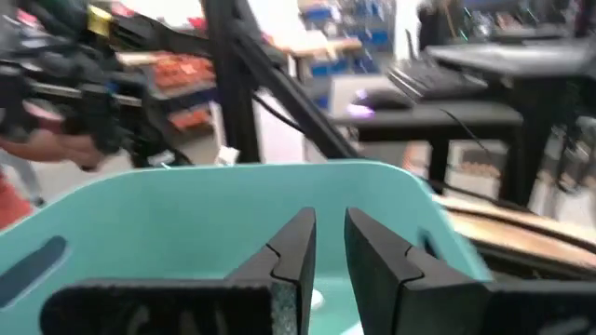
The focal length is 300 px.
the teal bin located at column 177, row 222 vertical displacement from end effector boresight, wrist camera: 8.8cm down
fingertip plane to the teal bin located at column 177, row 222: 14.5cm
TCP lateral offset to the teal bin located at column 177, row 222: 12.5cm left
